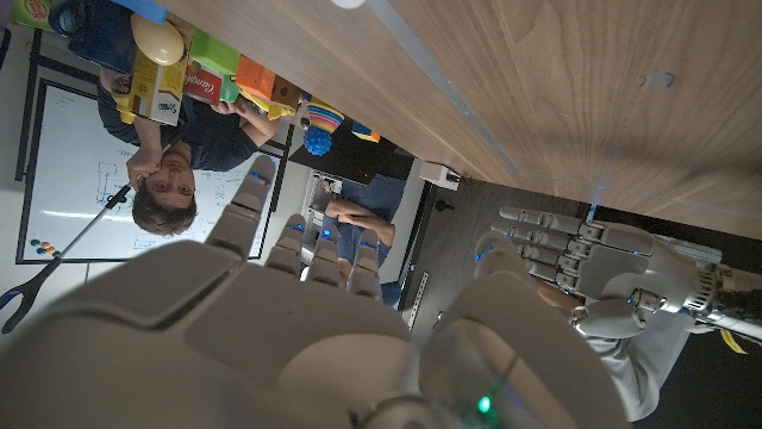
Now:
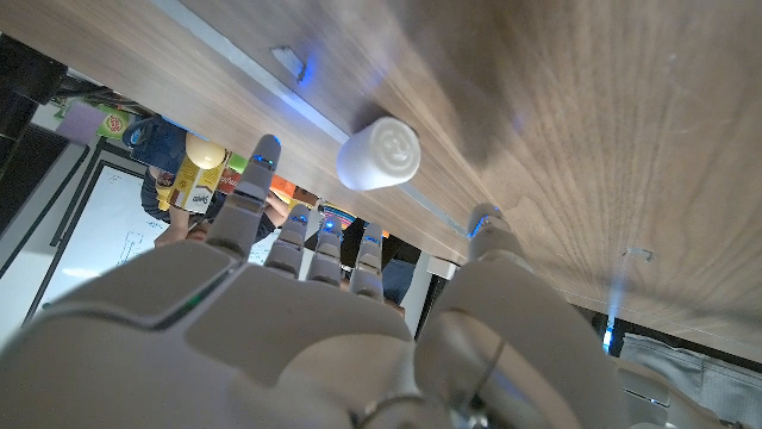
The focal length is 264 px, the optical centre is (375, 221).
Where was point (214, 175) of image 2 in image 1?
[177, 77]
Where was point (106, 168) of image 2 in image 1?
[51, 89]
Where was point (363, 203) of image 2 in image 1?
[353, 85]
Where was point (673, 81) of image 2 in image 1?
out of view
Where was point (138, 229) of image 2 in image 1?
[109, 158]
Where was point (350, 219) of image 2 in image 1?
[338, 120]
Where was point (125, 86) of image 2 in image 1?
out of view
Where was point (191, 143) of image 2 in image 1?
[139, 30]
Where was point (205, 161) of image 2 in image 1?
[162, 55]
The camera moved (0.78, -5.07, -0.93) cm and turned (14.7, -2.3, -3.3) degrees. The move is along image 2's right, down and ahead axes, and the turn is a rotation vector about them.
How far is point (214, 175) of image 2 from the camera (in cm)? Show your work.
Match in image 1: (177, 77)
Lens distortion: small, but non-square pixels can throw off triangulation
Depth by eye: about 67.8 cm
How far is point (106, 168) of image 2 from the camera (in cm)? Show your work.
Match in image 1: (51, 89)
Lens distortion: small, but non-square pixels can throw off triangulation
Depth by eye: about 133.7 cm
